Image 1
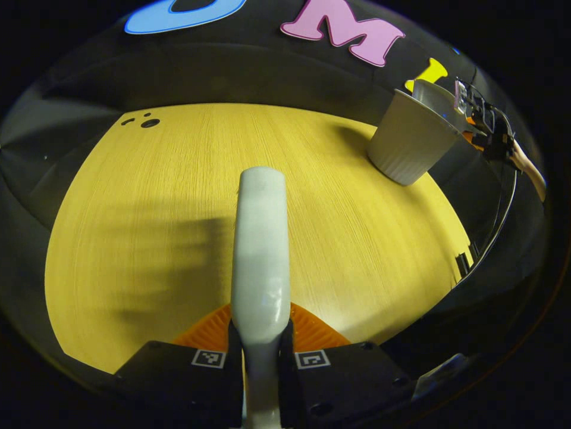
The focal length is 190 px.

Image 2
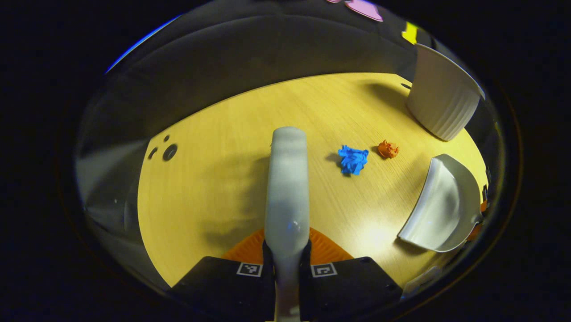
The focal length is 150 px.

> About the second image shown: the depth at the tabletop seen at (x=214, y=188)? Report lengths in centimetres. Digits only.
20.2
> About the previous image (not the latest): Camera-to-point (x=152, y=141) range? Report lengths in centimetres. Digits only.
30.2
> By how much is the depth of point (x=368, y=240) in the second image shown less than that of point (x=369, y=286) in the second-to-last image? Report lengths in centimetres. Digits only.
10.8
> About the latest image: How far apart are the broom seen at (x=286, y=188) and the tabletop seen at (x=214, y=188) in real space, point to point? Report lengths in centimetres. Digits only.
14.3
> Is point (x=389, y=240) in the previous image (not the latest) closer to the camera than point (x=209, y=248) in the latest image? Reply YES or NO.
NO
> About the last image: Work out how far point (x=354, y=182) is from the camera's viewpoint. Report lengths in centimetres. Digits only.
18.3
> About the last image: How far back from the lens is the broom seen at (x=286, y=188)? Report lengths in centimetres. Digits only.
11.5
